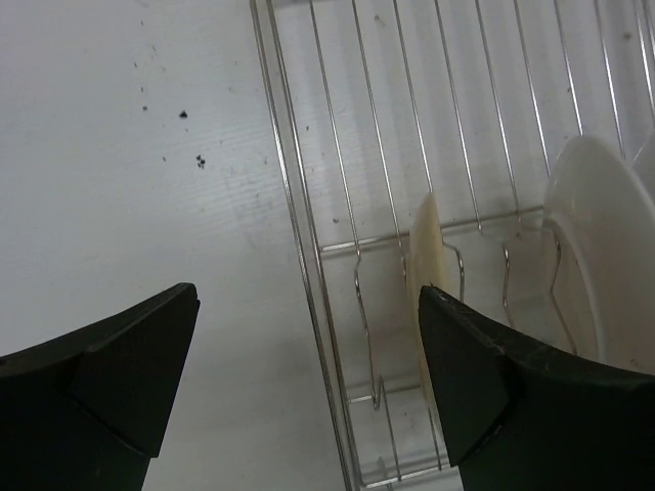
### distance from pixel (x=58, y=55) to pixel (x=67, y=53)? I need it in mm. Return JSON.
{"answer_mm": 6}

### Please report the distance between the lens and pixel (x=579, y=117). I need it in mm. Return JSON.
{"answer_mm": 318}

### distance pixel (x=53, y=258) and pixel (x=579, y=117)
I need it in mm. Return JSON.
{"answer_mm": 417}

